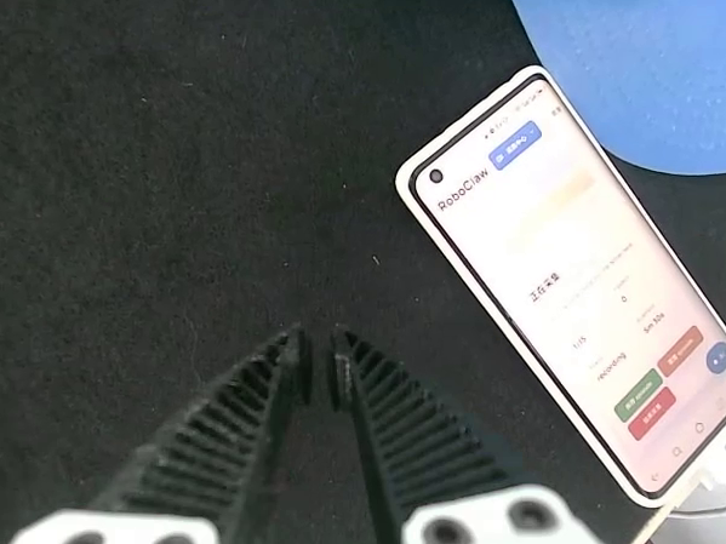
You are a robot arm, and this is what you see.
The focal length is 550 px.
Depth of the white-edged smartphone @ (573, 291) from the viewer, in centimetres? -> 20.9 centimetres.
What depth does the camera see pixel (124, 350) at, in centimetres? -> 17.5 centimetres.
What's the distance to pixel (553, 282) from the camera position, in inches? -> 8.2 inches.
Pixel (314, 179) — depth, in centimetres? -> 19.1 centimetres.
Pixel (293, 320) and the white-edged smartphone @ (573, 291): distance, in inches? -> 4.2 inches.
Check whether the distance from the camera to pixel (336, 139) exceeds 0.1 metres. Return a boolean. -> True
